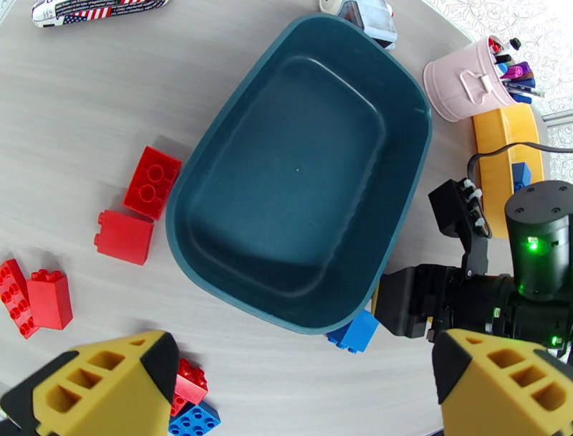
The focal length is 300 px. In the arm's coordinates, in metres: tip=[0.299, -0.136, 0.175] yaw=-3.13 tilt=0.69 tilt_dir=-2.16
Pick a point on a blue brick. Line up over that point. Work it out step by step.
Blue brick: at (353, 336)
Going straight down, the gripper lands at: (230, 299)
Offset right in the picture ≈ 0.119 m
Offset up in the picture ≈ -0.054 m
Picture right, in the arm's axes = (cos(yaw), sin(yaw)) = (cos(-3.13), sin(-3.13)) = (-1.000, -0.012)
Picture up, in the arm's axes = (-sin(yaw), cos(yaw)) = (0.012, -1.000)
Move = offset right × picture right + offset up × picture up = 0.119 × (-1.000, -0.012) + (-0.054) × (0.012, -1.000) = (-0.120, 0.053) m
Target = tip + move = (0.299, -0.136) + (-0.120, 0.053) = (0.179, -0.083) m
Distance to move = √((-0.120)² + 0.053²) = 0.131 m
Lined up before the move (within 0.02 m)? 0.131 ≥ 0.02, so no
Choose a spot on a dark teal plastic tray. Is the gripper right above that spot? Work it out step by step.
Dark teal plastic tray: at (289, 201)
Going straight down, the gripper lands at: (230, 299)
Offset right in the picture ≈ 0.067 m
Offset up in the picture ≈ 0.070 m
Picture right, in the arm's axes = (cos(yaw), sin(yaw)) = (cos(-3.13), sin(-3.13)) = (-1.000, -0.012)
Picture up, in the arm's axes = (-sin(yaw), cos(yaw)) = (0.012, -1.000)
Move = offset right × picture right + offset up × picture up = 0.067 × (-1.000, -0.012) + 0.070 × (0.012, -1.000) = (-0.066, -0.071) m
Target = tip + move = (0.299, -0.136) + (-0.066, -0.071) = (0.233, -0.207) m
Distance to move = √((-0.066)² + (-0.071)²) = 0.097 m
Lined up (within 0.02 m)? 0.097 ≥ 0.02, so no
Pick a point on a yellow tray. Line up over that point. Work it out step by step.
Yellow tray: at (500, 128)
Going straight down, the gripper lands at: (230, 299)
Offset right in the picture ≈ 0.357 m
Offset up in the picture ≈ 0.184 m
Picture right, in the arm's axes = (cos(yaw), sin(yaw)) = (cos(-3.13), sin(-3.13)) = (-1.000, -0.012)
Picture up, in the arm's axes = (-sin(yaw), cos(yaw)) = (0.012, -1.000)
Move = offset right × picture right + offset up × picture up = 0.357 × (-1.000, -0.012) + 0.184 × (0.012, -1.000) = (-0.355, -0.188) m
Target = tip + move = (0.299, -0.136) + (-0.355, -0.188) = (-0.056, -0.324) m
Distance to move = √((-0.355)² + (-0.188)²) = 0.402 m
Lined up before the move (within 0.02 m)? 0.402 ≥ 0.02, so no
